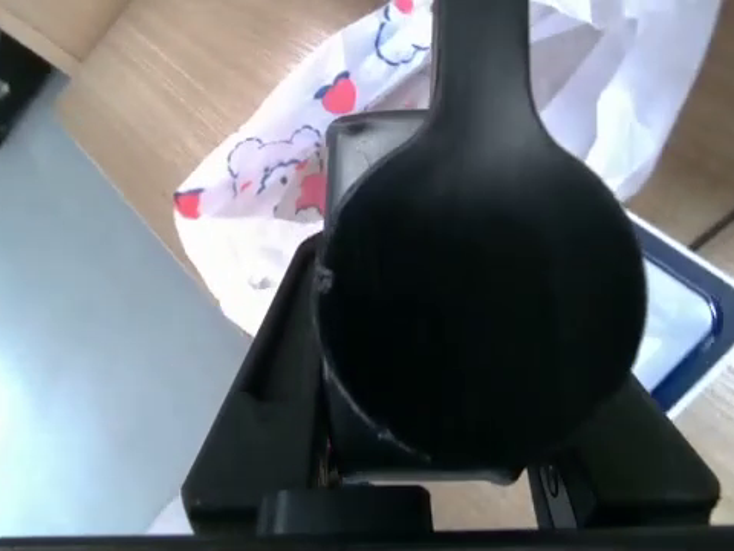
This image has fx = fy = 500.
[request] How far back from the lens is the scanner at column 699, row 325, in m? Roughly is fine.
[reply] 0.23 metres
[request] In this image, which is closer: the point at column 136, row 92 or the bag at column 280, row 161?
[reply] the bag at column 280, row 161
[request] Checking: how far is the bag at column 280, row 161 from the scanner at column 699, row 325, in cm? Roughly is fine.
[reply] 28 centimetres
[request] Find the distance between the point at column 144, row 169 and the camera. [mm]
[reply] 485 millimetres
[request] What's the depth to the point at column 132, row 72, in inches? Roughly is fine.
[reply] 21 inches
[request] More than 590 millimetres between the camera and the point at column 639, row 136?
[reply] no
